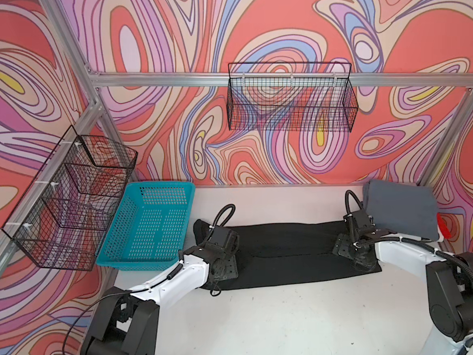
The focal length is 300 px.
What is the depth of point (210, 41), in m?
0.873
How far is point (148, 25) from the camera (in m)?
0.839
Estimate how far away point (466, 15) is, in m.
0.827
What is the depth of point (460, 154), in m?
1.065
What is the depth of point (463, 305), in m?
0.497
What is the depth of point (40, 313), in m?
0.730
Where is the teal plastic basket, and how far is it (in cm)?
(146, 225), 111.2 cm
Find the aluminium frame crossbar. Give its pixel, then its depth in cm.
(96, 78), 91.1 cm
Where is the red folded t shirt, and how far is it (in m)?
(446, 231), 1.068 m
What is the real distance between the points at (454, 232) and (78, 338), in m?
1.279
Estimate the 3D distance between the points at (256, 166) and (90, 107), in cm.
60.4
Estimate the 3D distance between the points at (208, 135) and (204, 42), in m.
0.316
